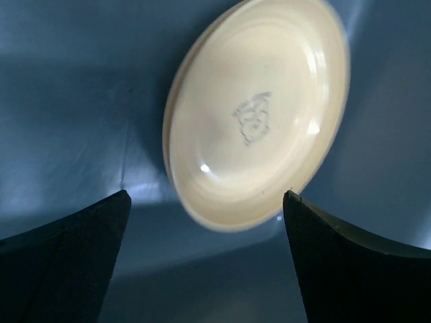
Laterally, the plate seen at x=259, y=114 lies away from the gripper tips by 1.8 inches to the right.
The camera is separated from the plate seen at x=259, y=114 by 9.4 inches.
